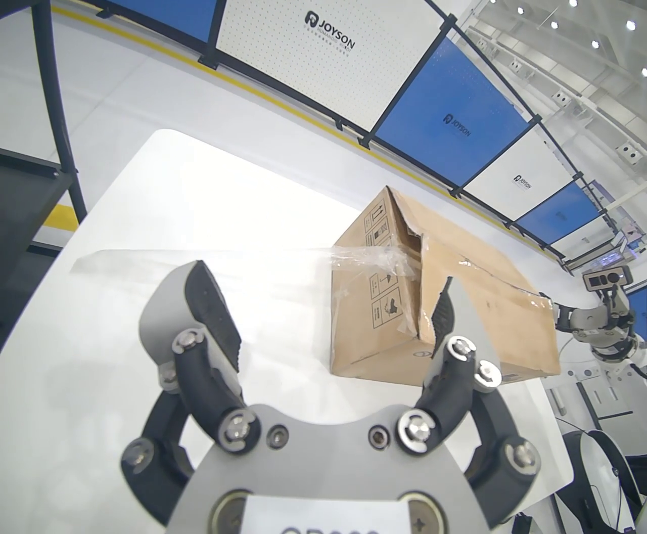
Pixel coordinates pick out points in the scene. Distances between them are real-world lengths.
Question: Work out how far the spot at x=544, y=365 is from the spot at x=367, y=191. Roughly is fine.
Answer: Approximately 1.8m.

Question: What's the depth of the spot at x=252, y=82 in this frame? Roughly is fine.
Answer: Approximately 2.0m.

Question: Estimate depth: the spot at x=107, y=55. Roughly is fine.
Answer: Approximately 1.2m.

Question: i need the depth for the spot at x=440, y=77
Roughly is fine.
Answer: Approximately 2.0m.

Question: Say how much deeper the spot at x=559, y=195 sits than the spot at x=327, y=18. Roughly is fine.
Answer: Approximately 1.6m.

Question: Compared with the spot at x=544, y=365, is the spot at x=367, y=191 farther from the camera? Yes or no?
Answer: Yes.

